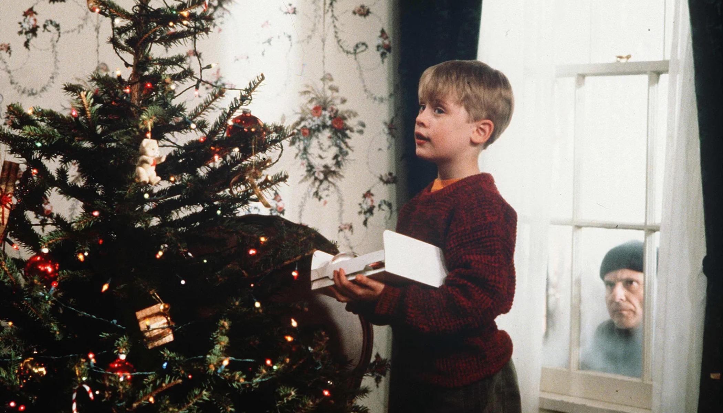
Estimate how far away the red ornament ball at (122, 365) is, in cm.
301.5
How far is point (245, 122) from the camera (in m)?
3.176
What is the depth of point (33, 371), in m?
3.005
